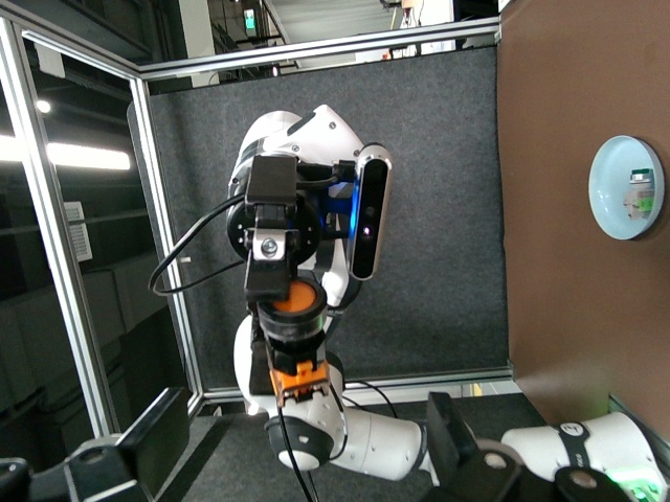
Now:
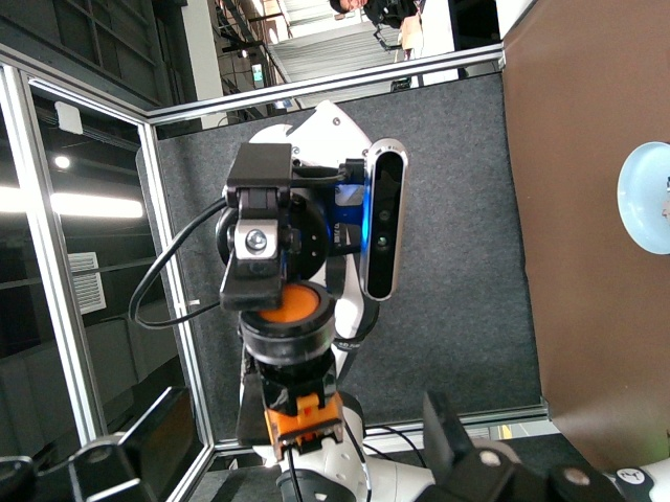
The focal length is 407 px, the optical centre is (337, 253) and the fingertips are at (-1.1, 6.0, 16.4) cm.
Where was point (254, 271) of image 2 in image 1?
[266, 269]
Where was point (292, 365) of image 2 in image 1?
[295, 341]
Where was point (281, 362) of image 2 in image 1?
[286, 339]
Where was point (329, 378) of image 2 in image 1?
[321, 349]
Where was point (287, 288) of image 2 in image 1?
[292, 284]
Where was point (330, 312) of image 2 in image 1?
[324, 303]
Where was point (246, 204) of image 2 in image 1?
[261, 216]
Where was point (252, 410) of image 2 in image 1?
[260, 369]
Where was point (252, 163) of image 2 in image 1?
[265, 179]
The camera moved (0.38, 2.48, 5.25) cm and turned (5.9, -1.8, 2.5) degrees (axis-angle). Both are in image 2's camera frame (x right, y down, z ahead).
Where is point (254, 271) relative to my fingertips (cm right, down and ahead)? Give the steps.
Match in image 1: (266, 269)
Lens distortion: small
Without the rotation = (266, 269) rotated by (-5.9, 1.8, -2.5) degrees = (280, 314)
Parallax in y = 314 − 271 = 43 px
Pixels from centre = 314 − 253 = 61 px
Depth = (focal length × move down − pixels from centre × move ahead) / parallax = (407 × 2.48 − 61 × 5.25) / 43 = (1009.36 − 320.25) / 43 = 689.11 / 43 = 16.0 cm
Right of the camera = (x − centre x) × depth / focal length = (254 − 337) × 16.0 / 407 = -3.3 cm
Down from the camera = (y − centre y) × depth / focal length = (271 − 253) × 16.0 / 407 = 0.7 cm
Offset = (right, down, depth) − fingertips = (-3.3, 0.7, 16.0) − (-1.1, 6.0, 16.4) = (-2.2, -5.3, -0.4) cm
Between the fingers? no
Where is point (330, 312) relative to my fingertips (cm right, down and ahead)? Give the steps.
Match in image 1: (324, 303)
Lens distortion: small
Without the rotation = (324, 303) rotated by (-5.9, 1.8, -2.5) degrees = (340, 346)
Parallax in y = 346 − 312 = 34 px
Pixels from centre = 346 − 253 = 93 px
Depth = (focal length × move down − pixels from centre × move ahead) / parallax = (407 × 2.48 − 93 × 5.25) / 34 = (1009.36 − 488.25) / 34 = 521.11 / 34 = 15.3 cm
Right of the camera = (x − centre x) × depth / focal length = (330 − 337) × 15.3 / 407 = -0.3 cm
Down from the camera = (y − centre y) × depth / focal length = (312 − 253) × 15.3 / 407 = 2.2 cm
Offset = (right, down, depth) − fingertips = (-0.3, 2.2, 15.3) − (-1.1, 6.0, 16.4) = (0.8, -3.8, -1.1) cm
Between the fingers? no
